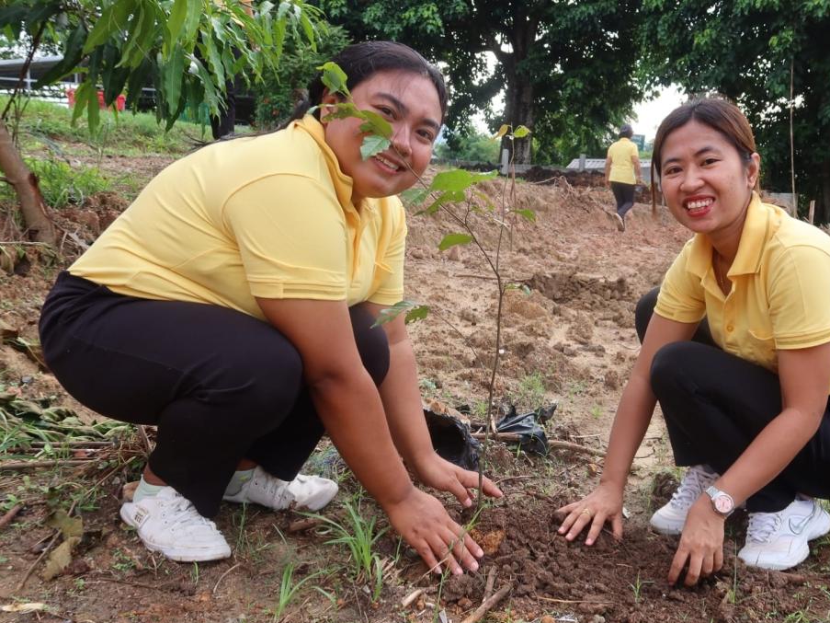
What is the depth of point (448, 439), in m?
2.096
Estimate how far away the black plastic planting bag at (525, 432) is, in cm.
228.1
